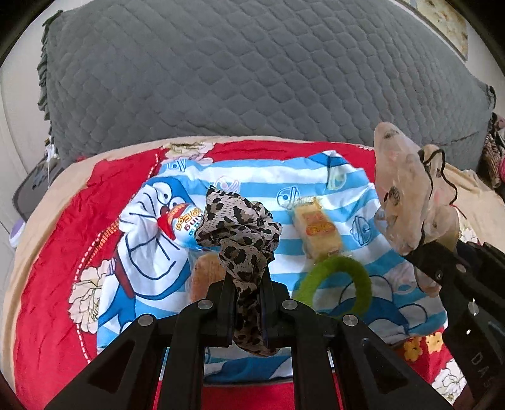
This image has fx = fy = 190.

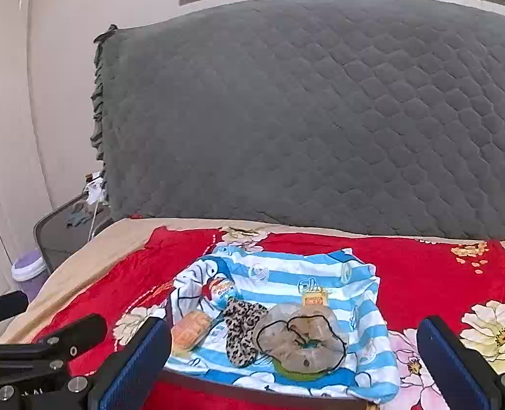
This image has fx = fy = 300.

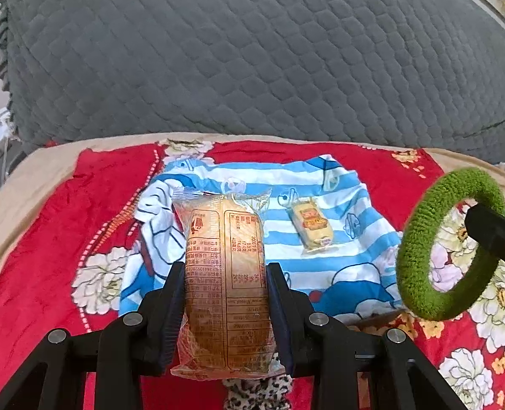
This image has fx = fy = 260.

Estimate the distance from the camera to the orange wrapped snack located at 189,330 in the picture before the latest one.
approximately 38.7 cm
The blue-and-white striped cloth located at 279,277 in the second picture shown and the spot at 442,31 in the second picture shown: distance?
approximately 62.7 cm
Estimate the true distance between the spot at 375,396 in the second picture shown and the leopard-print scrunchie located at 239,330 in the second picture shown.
approximately 20.1 cm
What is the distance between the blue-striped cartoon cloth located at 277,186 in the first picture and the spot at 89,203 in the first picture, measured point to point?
approximately 32.6 cm
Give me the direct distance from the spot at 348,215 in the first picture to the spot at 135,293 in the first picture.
approximately 27.3 cm
